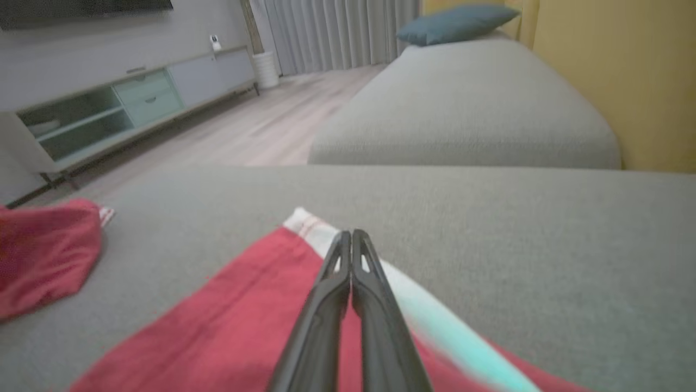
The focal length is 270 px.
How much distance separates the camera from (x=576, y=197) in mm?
220

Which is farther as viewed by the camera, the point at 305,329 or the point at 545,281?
the point at 545,281

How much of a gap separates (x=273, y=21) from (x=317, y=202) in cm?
415.1

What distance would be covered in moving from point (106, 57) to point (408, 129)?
2572 mm

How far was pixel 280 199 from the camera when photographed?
0.984ft

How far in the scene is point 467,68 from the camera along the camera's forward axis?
0.712 m

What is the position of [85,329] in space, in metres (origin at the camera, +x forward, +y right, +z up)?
(0.196, -0.202, -0.085)

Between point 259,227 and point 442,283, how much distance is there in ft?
0.566

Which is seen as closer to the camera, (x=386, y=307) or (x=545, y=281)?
(x=386, y=307)

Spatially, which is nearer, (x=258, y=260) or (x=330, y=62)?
(x=258, y=260)

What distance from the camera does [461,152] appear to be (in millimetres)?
446

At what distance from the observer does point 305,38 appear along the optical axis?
342.1 centimetres

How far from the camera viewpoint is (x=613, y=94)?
45.8 centimetres

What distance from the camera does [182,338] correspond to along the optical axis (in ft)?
0.371

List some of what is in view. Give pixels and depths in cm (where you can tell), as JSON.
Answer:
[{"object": "crumpled red garment", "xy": [38, 255]}, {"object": "white waistband", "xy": [310, 226], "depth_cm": 14.7}, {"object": "low cabinet", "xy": [135, 98], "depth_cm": 179.9}]

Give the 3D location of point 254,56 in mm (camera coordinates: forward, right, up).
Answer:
(2895, -1031, 1762)

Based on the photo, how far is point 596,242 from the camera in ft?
0.572

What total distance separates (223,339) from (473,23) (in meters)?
1.623
